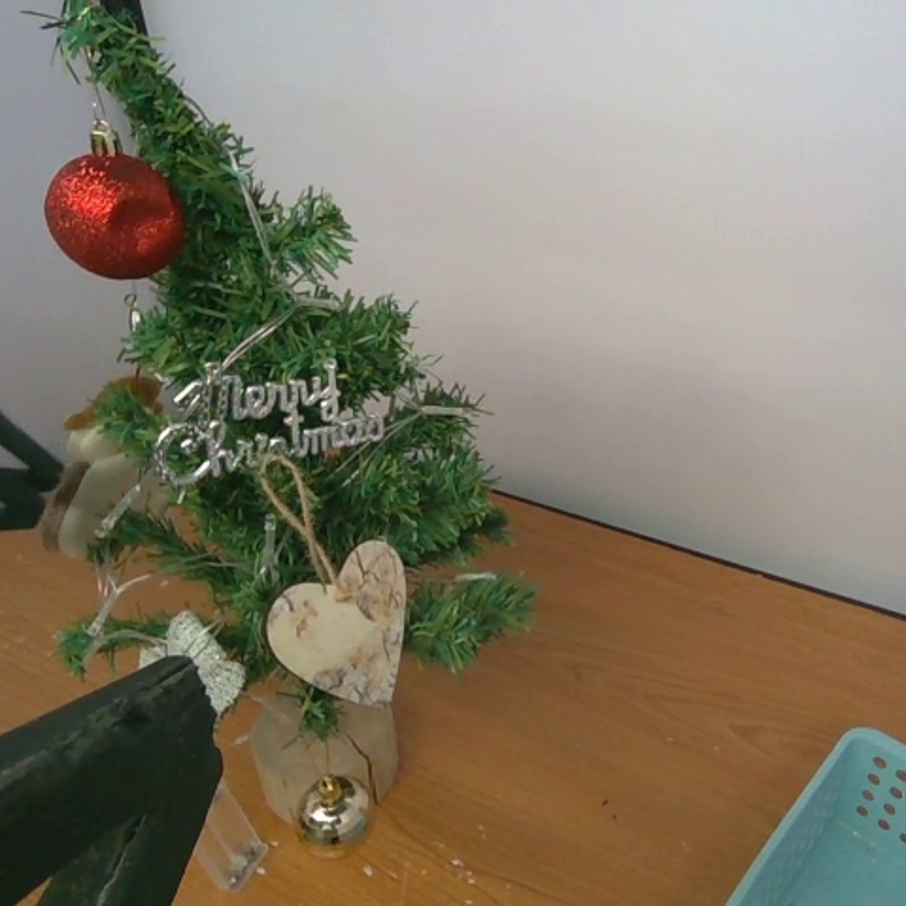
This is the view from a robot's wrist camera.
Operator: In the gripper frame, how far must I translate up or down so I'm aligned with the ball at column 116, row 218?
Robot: 21 millimeters up
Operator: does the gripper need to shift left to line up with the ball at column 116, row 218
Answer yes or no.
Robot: yes
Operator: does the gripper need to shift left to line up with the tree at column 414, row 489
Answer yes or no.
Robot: yes
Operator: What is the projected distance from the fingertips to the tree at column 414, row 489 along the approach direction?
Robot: 241 millimeters
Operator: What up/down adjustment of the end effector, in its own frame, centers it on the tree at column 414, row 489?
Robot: 112 millimeters down
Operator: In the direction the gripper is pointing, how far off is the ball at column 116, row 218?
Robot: 219 millimeters
